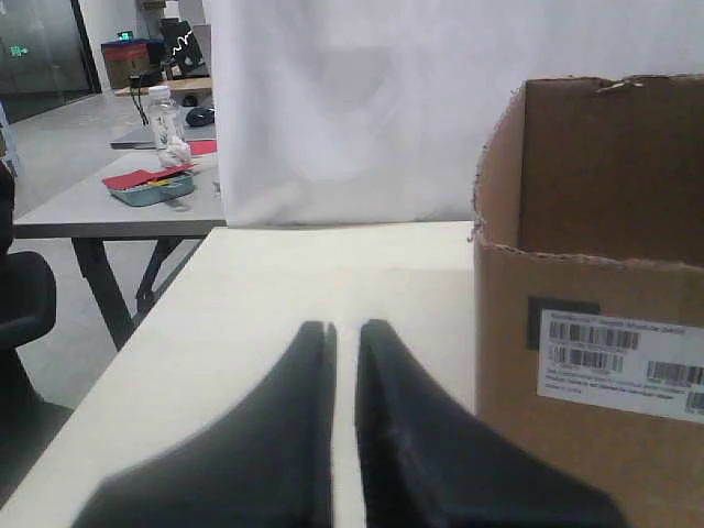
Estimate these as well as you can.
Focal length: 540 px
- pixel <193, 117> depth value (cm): 137.8
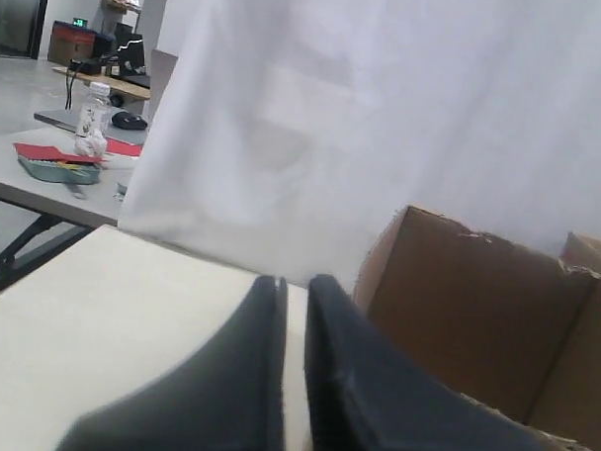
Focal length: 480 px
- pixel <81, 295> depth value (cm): 54.4
